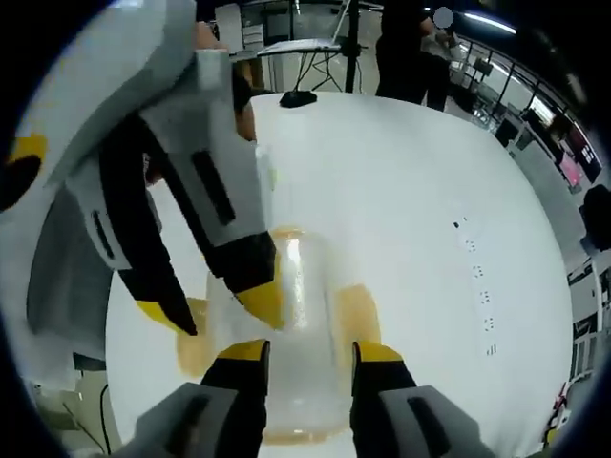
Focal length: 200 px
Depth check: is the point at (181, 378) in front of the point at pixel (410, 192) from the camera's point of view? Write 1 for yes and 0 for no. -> 1
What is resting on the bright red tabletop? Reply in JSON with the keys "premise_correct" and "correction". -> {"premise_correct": false, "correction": "The tabletop is white, not red."}
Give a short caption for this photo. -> Robot grippers over a clear container
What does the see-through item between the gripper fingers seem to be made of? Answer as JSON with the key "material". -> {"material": "clear plastic"}
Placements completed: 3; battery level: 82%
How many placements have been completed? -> 3 placements
